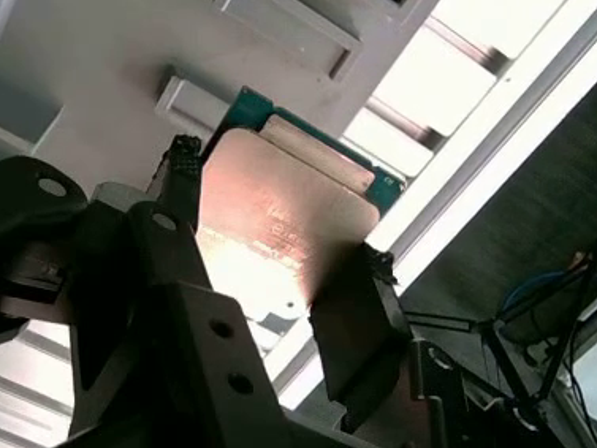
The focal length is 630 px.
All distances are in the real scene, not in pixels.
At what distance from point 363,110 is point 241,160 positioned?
149 mm

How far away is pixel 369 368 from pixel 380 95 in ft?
0.549

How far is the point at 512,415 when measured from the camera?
0.366 feet

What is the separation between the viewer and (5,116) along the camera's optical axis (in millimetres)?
229

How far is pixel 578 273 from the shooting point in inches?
47.11

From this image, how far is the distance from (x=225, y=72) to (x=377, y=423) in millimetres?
178

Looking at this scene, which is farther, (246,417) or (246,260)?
(246,260)

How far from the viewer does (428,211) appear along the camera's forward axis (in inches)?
12.02

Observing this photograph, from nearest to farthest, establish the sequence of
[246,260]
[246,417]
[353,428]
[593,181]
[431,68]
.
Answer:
[246,417] → [353,428] → [246,260] → [431,68] → [593,181]

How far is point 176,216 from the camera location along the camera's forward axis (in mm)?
112

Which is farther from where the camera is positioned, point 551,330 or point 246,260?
point 551,330

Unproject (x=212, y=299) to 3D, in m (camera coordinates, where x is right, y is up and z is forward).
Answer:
(-0.012, -0.011, 0.090)

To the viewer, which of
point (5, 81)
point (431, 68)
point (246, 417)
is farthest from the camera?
point (431, 68)

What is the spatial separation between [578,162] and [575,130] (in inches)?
2.62

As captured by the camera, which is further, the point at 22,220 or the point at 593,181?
the point at 593,181

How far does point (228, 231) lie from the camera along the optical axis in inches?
5.75

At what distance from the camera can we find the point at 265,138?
0.450 ft

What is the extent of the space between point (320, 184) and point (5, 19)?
0.169 meters

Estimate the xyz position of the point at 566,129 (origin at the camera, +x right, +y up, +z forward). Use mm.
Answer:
(475, 168, 1198)

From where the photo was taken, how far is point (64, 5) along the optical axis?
24.0cm

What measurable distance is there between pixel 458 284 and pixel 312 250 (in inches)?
49.48

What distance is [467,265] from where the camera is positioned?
133.3 centimetres

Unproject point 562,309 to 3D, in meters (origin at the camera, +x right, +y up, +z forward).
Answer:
(0.520, -0.172, 1.297)
